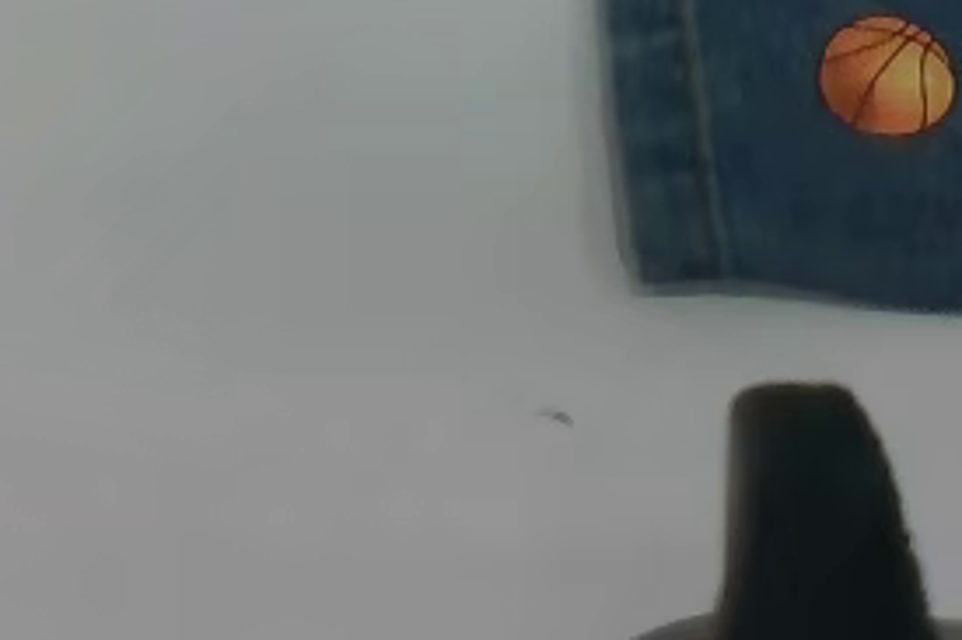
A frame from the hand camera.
[request] Is the left half of the image free of the orange basketball?
a: no
b: yes
[reply] b
[request] If the photo were rotated a quarter turn counterclockwise, would the orange basketball end up nearer the bottom or top?
a: bottom
b: top
[reply] b
